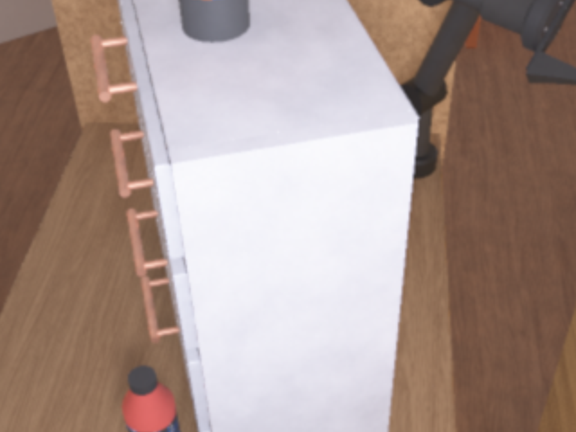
distance from camera to pixel (146, 229): 1279 mm.
distance from camera to pixel (339, 229): 691 mm.
distance from camera to pixel (261, 422): 835 mm.
distance from camera to pixel (440, 240): 1244 mm.
distance from camera to pixel (342, 110): 656 mm.
distance from camera to pixel (155, 429): 895 mm.
pixel (179, 161) distance from lens: 613 mm.
pixel (440, 240) distance from pixel (179, 161): 702 mm.
